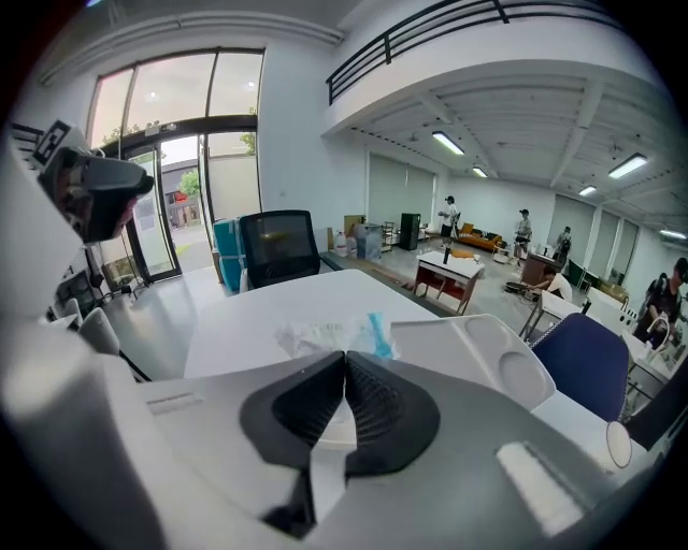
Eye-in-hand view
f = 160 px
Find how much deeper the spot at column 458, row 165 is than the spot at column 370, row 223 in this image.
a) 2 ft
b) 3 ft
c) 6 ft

a

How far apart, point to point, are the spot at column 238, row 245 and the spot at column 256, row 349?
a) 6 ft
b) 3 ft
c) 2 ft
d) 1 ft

a

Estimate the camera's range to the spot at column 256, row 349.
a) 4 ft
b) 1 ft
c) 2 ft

b

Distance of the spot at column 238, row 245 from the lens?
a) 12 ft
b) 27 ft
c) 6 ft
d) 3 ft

c

